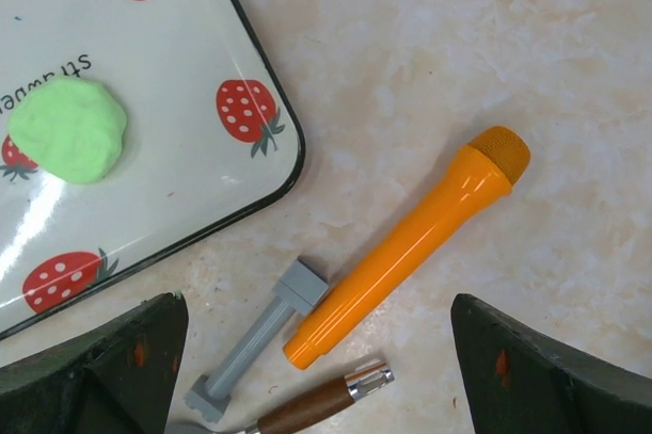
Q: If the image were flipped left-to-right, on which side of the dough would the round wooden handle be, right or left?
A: Left
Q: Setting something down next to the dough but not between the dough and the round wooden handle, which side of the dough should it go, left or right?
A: Left
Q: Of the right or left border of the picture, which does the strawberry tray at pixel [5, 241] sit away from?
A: Right
